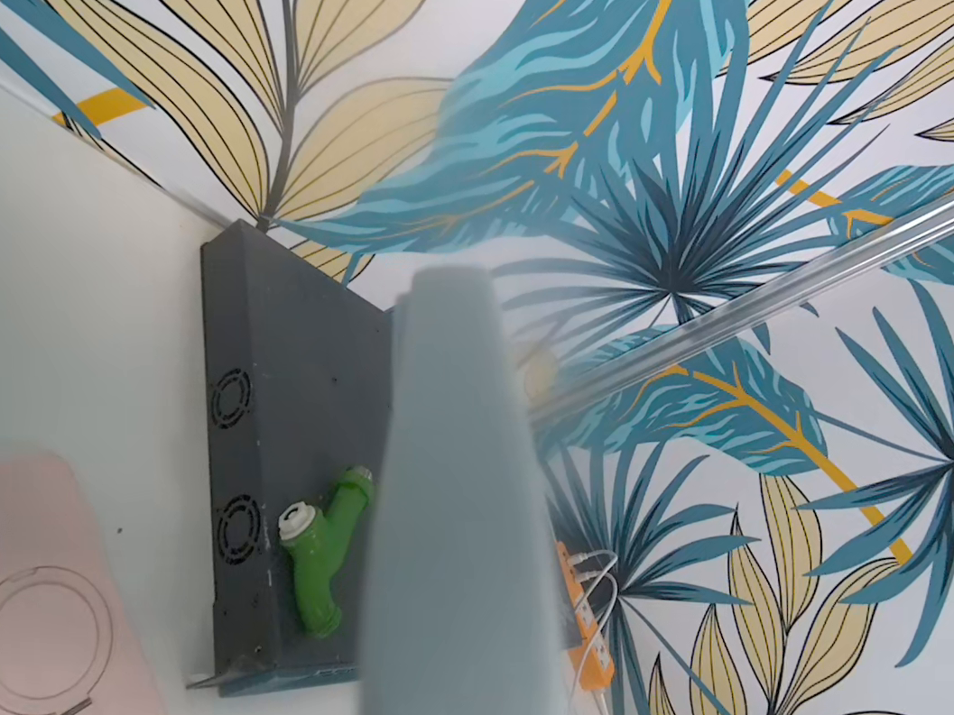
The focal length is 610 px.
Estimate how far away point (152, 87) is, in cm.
39.8
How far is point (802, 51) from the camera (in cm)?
50.3
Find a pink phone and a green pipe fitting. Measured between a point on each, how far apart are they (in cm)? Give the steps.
Pink phone: at (44, 697), depth ≈ 24.6 cm
Green pipe fitting: at (315, 536), depth ≈ 33.4 cm
Difference in the image plane ≈ 10.1 cm
Depth difference = 33.4 − 24.6 = 8.8 cm
Straight-line distance = √(difference in the image plane² + depth difference²) = √(10.1² + 8.8²) = 13.4 cm
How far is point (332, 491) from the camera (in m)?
0.397
